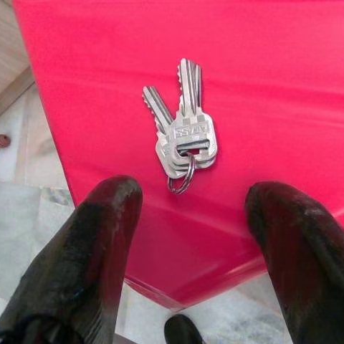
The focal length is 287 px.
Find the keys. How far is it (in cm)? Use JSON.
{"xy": [184, 136], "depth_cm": 11.9}
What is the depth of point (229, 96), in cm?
12.3
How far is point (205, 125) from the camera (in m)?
0.118
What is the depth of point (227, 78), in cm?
12.5
